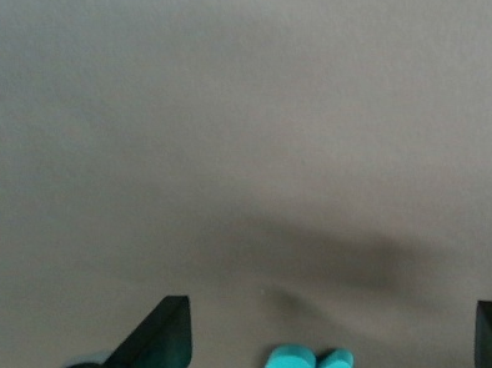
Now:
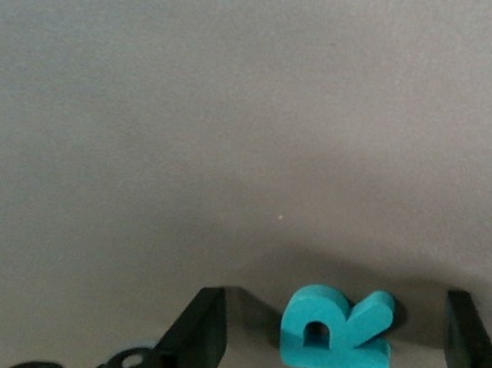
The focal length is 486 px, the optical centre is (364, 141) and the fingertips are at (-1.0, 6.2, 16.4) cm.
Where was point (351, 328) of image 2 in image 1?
out of view
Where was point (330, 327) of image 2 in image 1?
out of view
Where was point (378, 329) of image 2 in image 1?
out of view
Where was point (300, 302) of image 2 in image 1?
[277, 360]
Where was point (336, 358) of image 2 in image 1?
out of view
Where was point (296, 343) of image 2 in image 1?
out of view
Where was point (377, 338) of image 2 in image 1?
out of view
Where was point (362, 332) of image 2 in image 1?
out of view
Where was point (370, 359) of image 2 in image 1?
out of view
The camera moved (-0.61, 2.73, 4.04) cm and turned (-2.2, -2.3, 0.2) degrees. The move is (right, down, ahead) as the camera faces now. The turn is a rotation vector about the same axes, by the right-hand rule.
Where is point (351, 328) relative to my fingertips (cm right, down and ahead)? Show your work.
In image 1: out of view, so can't triangulate
Depth by eye ≈ 14.6 cm
Right of the camera = (x - centre x) · depth / focal length = (351 - 364) · 14.6 / 486 = -0.4 cm
Down from the camera = (y - centre y) · depth / focal length = (328 - 141) · 14.6 / 486 = 5.6 cm
From the fingertips = (right, down, depth) - fingertips = (-0.4, 5.6, 14.6) - (-1.0, 6.2, 16.4) = (0.6, -0.6, -1.8) cm
Between the fingers? yes
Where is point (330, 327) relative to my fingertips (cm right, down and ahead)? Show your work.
In image 1: out of view, so can't triangulate
Depth by eye ≈ 14.6 cm
Right of the camera = (x - centre x) · depth / focal length = (330 - 364) · 14.6 / 486 = -1.0 cm
Down from the camera = (y - centre y) · depth / focal length = (327 - 141) · 14.6 / 486 = 5.6 cm
From the fingertips = (right, down, depth) - fingertips = (-1.0, 5.6, 14.6) - (-1.0, 6.2, 16.4) = (0.0, -0.6, -1.8) cm
Between the fingers? yes
